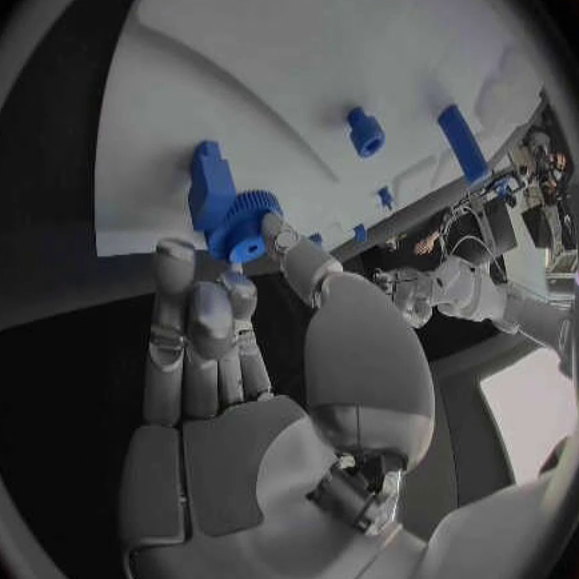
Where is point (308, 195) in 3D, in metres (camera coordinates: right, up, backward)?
(0.016, 0.061, -0.139)

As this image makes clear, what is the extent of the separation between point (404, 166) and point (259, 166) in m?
0.146

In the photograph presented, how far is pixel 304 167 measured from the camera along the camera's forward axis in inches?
4.14

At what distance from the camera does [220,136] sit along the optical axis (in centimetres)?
6.3

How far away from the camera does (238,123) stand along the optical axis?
6.1 cm

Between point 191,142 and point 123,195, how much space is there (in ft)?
0.131

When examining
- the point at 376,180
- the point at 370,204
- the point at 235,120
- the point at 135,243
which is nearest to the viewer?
the point at 235,120

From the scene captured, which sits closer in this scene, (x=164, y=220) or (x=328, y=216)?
(x=164, y=220)

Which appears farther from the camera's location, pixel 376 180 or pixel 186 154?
pixel 376 180

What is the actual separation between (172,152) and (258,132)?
3.8 centimetres

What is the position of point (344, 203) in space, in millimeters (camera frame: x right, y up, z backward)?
(60, 73, -182)

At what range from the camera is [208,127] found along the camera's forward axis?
0.186ft

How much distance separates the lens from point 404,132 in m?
0.091

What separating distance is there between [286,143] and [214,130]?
0.037m

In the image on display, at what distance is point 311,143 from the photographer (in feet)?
0.268

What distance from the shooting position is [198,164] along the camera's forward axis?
59 mm

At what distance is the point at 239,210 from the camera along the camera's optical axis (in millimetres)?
100
